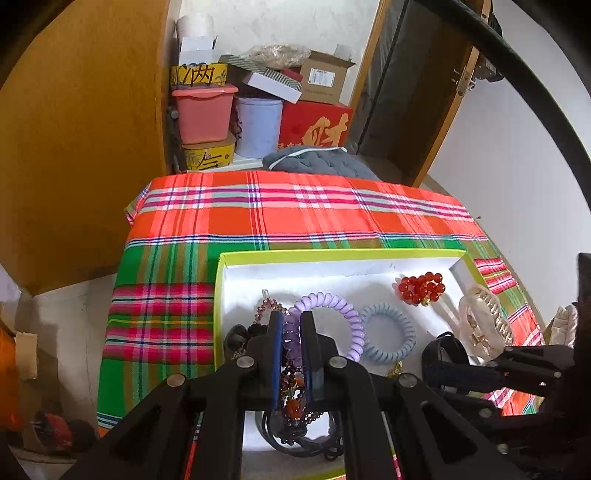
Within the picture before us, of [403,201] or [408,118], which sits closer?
[403,201]

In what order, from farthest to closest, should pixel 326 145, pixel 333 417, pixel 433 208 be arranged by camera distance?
pixel 326 145, pixel 433 208, pixel 333 417

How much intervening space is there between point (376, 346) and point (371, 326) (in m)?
0.018

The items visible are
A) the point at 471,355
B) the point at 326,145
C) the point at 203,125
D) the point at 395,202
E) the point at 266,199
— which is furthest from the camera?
the point at 326,145

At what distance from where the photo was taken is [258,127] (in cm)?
76.6

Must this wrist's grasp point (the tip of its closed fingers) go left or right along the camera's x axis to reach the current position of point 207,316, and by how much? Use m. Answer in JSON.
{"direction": "left", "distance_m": 0.063}

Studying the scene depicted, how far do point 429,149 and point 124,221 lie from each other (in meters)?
1.347

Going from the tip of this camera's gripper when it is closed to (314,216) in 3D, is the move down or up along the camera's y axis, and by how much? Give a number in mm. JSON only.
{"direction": "up", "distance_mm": 81}

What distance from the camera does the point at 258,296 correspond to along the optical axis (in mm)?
169

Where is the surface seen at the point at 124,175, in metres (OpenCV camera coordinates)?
(-0.424, -0.207, 0.426)

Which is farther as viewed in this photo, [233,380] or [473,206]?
[473,206]

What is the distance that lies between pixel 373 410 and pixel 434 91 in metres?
1.969

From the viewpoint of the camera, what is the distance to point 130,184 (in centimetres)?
45.4

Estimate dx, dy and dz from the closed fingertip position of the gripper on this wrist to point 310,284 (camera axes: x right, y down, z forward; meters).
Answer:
(0.014, -0.013, 0.055)

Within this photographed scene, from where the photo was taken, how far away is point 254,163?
84.0cm

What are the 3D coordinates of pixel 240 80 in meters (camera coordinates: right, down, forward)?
(-0.189, -0.635, 0.612)

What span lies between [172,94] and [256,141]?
1.289 ft

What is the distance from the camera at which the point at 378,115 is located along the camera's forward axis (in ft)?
4.763

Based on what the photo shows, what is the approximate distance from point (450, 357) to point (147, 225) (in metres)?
0.324

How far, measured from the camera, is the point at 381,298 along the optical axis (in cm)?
19.2

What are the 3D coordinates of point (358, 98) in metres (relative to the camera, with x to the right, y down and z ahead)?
(0.375, -0.925, 1.036)

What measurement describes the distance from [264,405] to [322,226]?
19.9cm

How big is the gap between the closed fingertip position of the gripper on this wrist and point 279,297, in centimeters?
4.4

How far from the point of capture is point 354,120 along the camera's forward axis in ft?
4.781

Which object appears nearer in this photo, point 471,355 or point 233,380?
point 233,380

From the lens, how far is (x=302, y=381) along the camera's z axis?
119mm

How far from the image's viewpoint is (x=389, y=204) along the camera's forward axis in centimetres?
30.4
